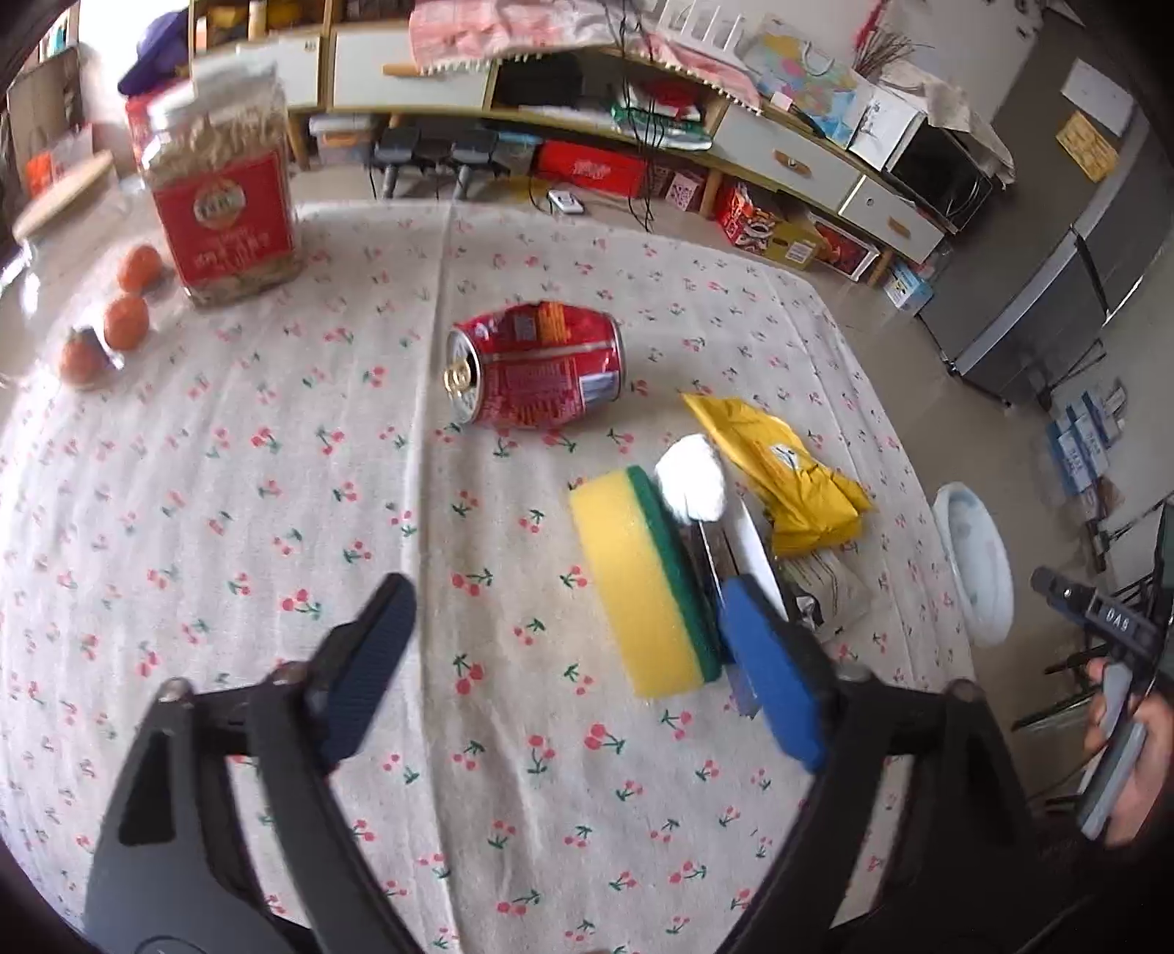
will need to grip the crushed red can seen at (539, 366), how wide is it approx. 6.3 cm
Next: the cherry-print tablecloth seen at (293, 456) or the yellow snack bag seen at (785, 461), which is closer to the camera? the cherry-print tablecloth
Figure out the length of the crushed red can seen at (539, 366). approx. 9.1 cm
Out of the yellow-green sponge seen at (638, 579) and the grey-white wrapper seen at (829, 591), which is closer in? the yellow-green sponge
